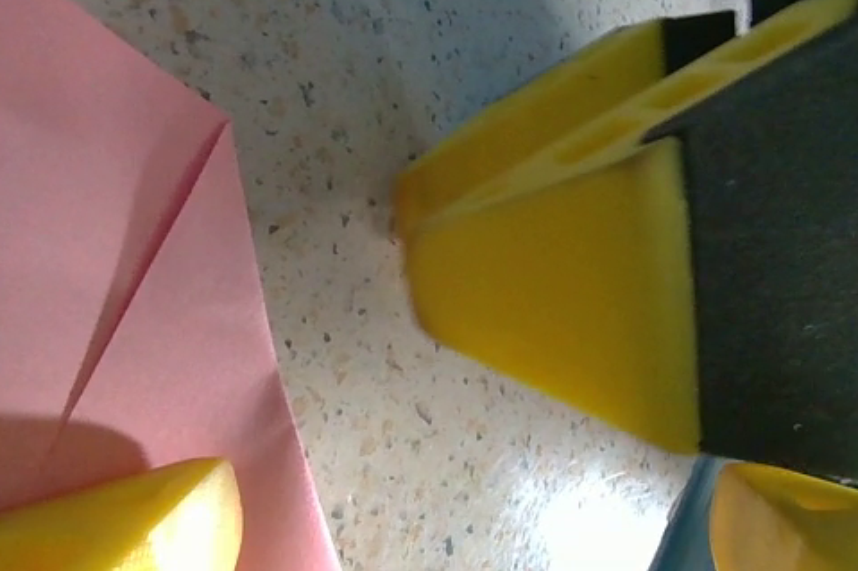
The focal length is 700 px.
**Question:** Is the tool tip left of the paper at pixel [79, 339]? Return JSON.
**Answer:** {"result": false}

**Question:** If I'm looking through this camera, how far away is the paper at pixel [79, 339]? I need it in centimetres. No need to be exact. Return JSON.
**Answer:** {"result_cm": 9}

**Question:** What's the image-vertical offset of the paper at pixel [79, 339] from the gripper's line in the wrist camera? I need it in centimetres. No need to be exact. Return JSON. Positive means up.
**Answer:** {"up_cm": 2}

